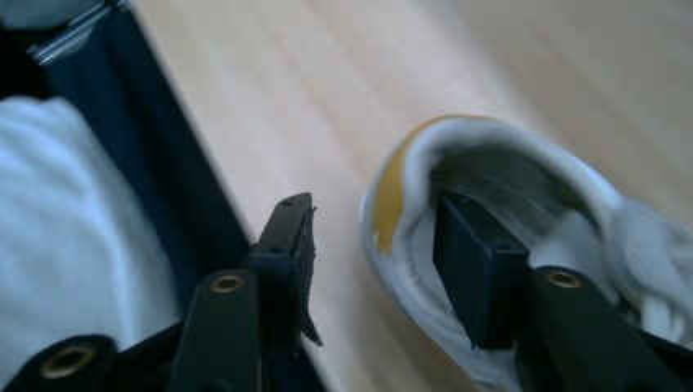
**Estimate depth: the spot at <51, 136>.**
I'd estimate 8.4 in.

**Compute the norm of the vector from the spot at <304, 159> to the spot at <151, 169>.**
They're about 4.1 in apart.

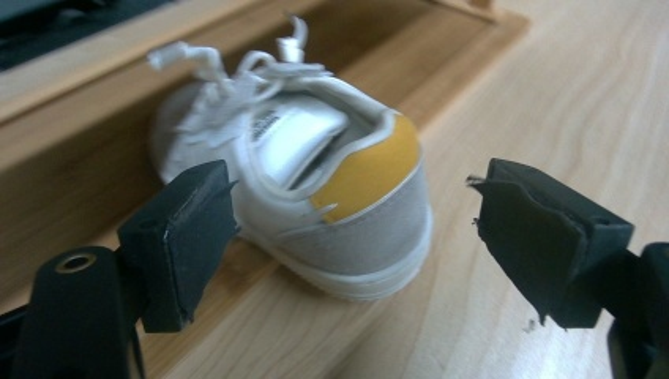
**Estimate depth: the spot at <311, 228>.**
I'd estimate 5.0 in.

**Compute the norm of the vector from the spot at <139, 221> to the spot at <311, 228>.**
They're about 2.6 in apart.

